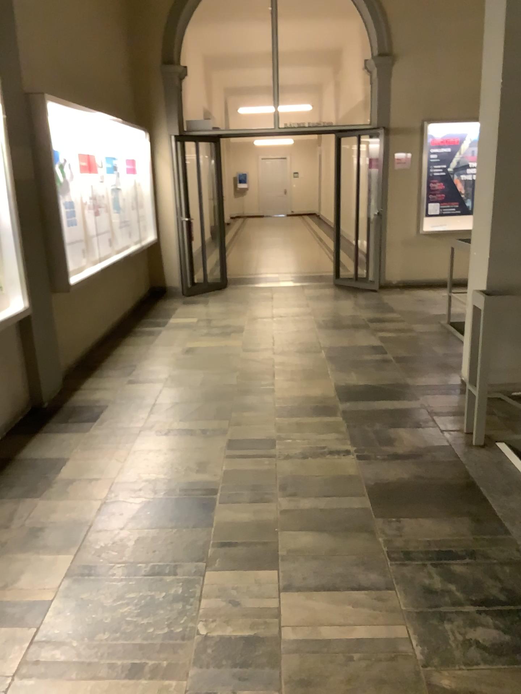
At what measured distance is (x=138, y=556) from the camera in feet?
8.30

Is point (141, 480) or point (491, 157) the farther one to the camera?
point (491, 157)

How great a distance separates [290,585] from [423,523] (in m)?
0.75

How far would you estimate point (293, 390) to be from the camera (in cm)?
441

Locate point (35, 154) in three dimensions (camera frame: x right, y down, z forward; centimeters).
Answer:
(-156, -129, 405)

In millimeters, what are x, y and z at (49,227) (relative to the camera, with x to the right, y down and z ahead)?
(-1539, -817, 4262)

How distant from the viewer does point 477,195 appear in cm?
411

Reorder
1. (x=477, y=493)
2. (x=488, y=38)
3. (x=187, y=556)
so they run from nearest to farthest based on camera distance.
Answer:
(x=187, y=556) < (x=477, y=493) < (x=488, y=38)

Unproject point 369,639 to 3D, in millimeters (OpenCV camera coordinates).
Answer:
(384, 1053, 2041)

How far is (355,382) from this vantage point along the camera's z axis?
4547 millimetres

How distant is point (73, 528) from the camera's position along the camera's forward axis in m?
2.74

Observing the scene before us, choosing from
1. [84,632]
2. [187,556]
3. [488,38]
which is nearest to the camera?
[84,632]

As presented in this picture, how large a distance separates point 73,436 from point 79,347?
4.58 feet

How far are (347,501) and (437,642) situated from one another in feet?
3.06

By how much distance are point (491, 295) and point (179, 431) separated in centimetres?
215

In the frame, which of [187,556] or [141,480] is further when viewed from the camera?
[141,480]

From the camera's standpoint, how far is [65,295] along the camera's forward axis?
462 cm

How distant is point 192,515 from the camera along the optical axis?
2826 millimetres

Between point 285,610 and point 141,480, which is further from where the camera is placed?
point 141,480

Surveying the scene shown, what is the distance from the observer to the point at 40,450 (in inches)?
141

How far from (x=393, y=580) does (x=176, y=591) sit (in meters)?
0.87

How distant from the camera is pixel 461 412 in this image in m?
3.66

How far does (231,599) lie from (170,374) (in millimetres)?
2768
